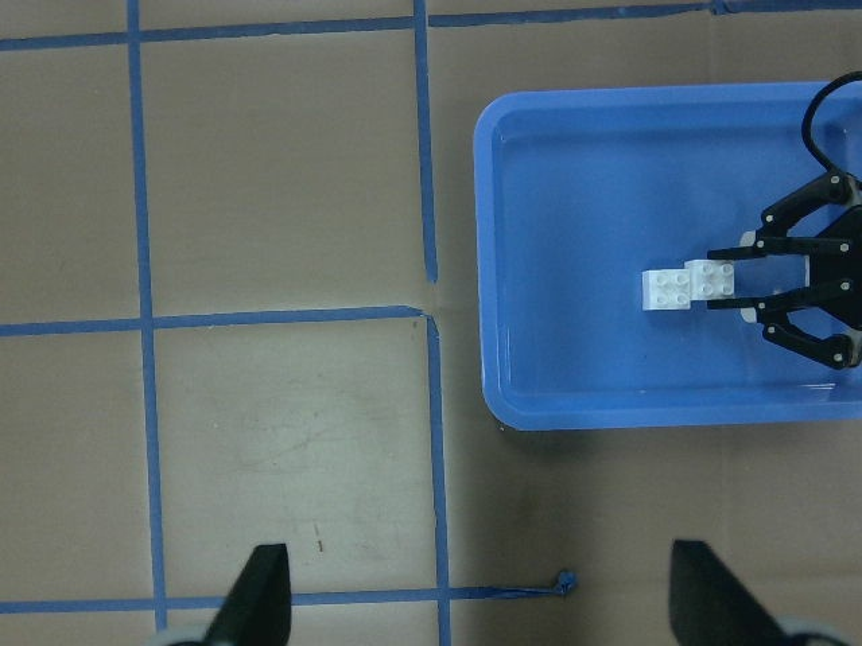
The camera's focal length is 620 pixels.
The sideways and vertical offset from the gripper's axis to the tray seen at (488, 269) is 0.029 m right and 0.066 m up.
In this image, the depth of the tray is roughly 0.489 m.
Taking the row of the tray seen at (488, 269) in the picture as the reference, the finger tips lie below it.
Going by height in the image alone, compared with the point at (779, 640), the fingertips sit higher.
